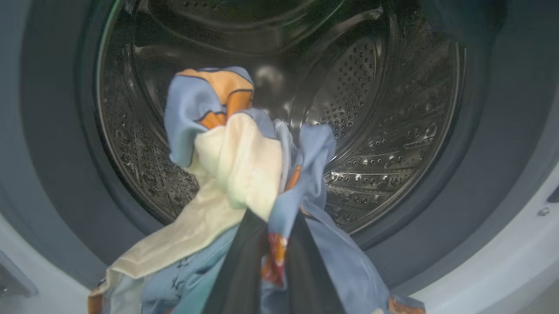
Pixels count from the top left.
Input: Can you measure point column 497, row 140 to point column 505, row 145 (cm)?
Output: 0.6 cm
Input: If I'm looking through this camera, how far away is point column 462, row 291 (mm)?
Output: 197 mm
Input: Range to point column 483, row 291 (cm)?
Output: 19.4 cm
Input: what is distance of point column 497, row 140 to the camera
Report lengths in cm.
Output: 13.8 cm
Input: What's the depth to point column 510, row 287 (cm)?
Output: 18.6 cm
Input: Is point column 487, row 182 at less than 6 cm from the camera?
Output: no
